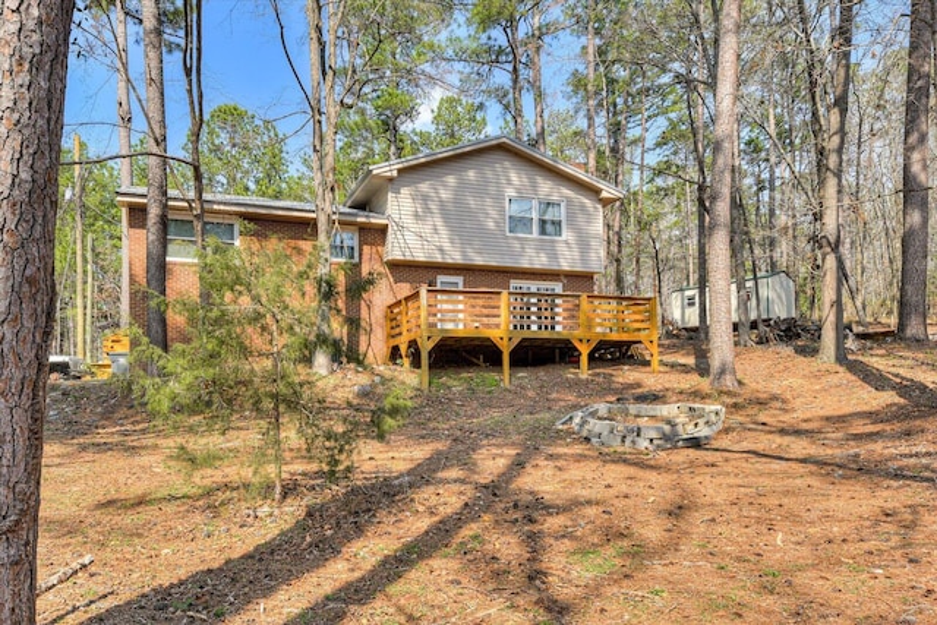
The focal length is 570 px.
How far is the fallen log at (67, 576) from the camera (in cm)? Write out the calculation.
Endpoints: (35, 592), (93, 557)
True span ≈ 45.7 cm
Apparent span = √((93 − 35)² + (592 − 557)²) = 68 px
Depth = focal length × true span ÷ apparent span = 570 × 45.7 ÷ 68 = 383.1 cm
